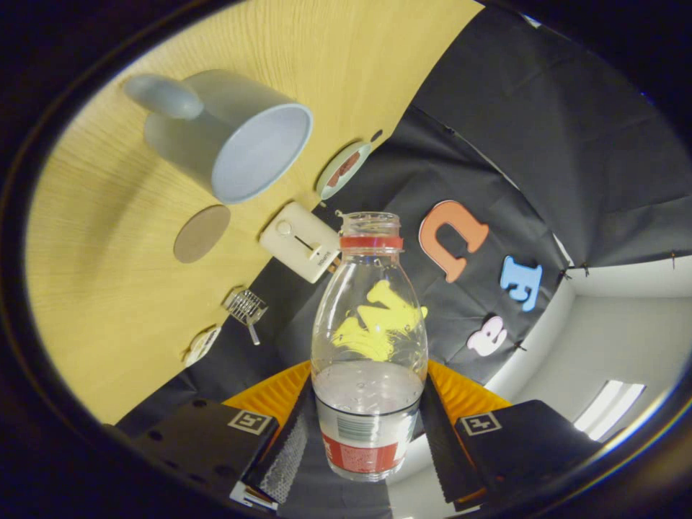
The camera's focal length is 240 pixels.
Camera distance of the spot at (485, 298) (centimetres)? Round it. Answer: 95
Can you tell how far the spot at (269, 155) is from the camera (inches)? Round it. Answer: 5
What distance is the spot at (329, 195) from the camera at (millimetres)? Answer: 621
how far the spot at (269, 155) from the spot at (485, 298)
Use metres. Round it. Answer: 1.11
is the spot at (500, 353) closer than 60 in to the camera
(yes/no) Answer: Yes.
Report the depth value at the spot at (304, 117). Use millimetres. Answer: 121
